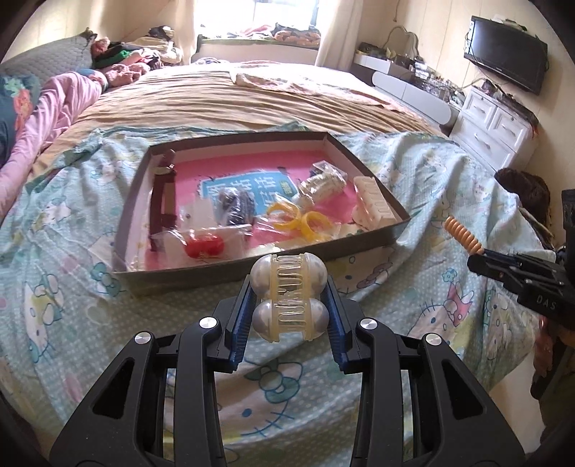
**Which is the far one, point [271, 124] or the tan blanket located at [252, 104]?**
tan blanket located at [252, 104]

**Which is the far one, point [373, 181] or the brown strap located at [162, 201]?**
point [373, 181]

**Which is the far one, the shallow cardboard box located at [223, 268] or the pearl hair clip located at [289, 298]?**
shallow cardboard box

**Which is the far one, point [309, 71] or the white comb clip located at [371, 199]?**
point [309, 71]

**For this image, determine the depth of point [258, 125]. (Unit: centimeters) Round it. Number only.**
44

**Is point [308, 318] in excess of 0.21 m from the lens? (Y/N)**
N

